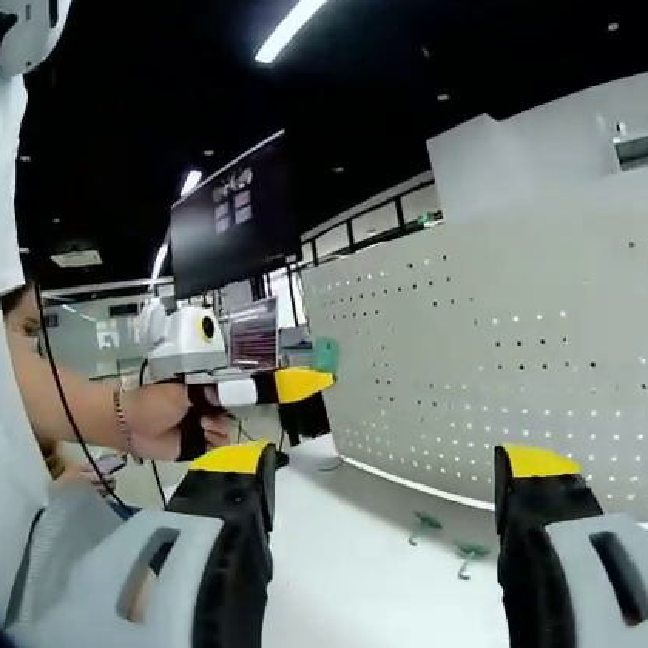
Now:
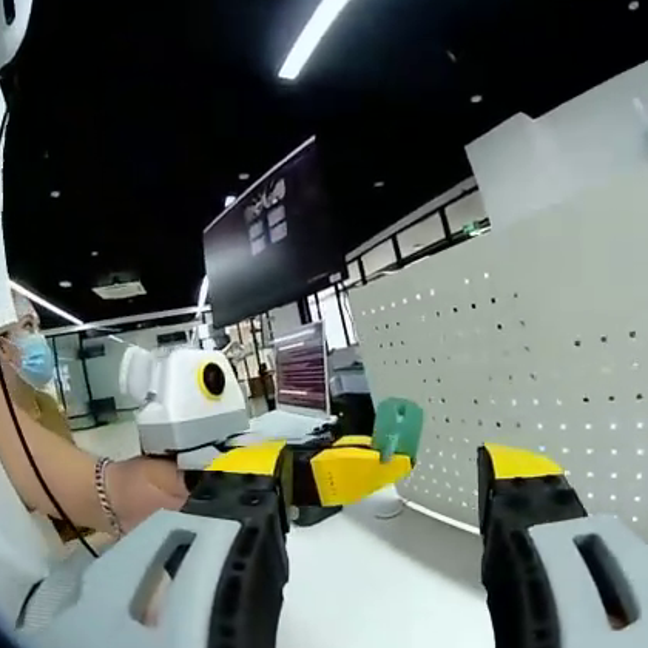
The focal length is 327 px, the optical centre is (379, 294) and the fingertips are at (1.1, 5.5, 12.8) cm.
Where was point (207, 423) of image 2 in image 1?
[204, 357]
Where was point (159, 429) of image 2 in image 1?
[170, 360]
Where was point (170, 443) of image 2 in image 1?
[179, 369]
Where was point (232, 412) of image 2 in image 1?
[219, 352]
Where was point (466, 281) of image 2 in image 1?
[418, 269]
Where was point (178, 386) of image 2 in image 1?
[185, 329]
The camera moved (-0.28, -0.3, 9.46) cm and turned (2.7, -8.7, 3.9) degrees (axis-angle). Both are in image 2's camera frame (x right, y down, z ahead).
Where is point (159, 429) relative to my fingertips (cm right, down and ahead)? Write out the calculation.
Match in image 1: (170, 360)
Lens distortion: too large to triangulate
Estimated depth: about 15.2 cm
Right of the camera: about -13.2 cm
Down from the camera: about 8.2 cm
From the fingertips = (right, down, depth) - fingertips = (-13.2, 8.2, 15.2) - (1.1, 5.5, 12.8) = (-14.3, 2.7, 2.4) cm
Between the fingers? no
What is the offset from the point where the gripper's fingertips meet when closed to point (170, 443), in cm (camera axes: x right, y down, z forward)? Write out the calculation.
Match in image 1: (179, 369)
Lens distortion: too large to triangulate
Estimated depth: about 14.9 cm
Right of the camera: about -12.3 cm
Down from the camera: about 8.8 cm
From the fingertips = (right, down, depth) - fingertips = (-12.3, 8.8, 14.9) - (1.1, 5.5, 12.8) = (-13.4, 3.3, 2.1) cm
Between the fingers? no
